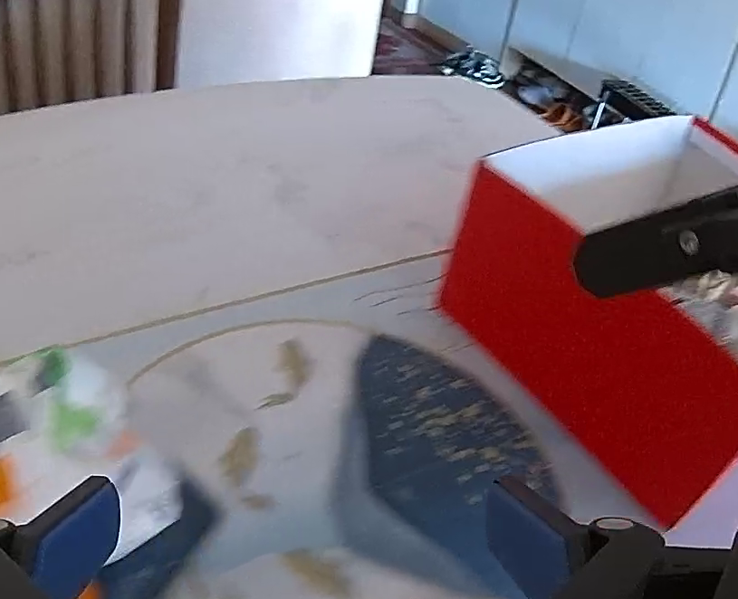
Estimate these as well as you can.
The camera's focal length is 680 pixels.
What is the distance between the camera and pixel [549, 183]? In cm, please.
42.7 cm.

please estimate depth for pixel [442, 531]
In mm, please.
305 mm.

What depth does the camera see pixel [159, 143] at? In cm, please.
52.0 cm.

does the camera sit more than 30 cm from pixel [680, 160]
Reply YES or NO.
YES.

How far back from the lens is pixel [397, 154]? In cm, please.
57.2 cm.

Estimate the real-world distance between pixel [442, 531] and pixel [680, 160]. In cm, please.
39.8 cm.

